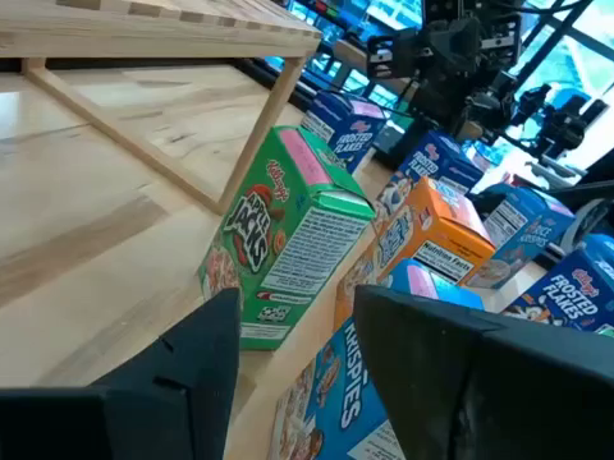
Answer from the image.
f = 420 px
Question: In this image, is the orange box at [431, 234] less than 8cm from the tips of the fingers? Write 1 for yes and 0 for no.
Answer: 0

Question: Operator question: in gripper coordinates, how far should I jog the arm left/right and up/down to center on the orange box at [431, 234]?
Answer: 10.0cm right, 3.5cm down

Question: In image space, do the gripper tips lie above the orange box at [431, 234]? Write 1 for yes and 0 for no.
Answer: 0

